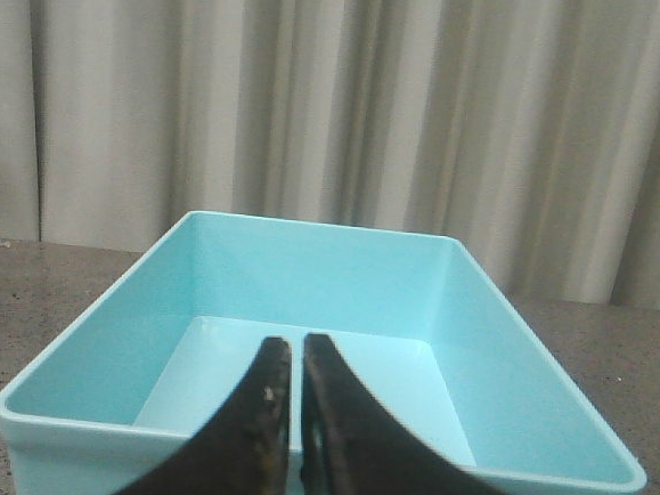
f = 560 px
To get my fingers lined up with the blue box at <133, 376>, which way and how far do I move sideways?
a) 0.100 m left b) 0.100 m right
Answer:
a
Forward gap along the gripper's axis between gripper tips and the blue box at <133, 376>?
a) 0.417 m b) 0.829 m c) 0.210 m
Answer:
c
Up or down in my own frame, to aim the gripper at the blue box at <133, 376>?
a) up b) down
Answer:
b
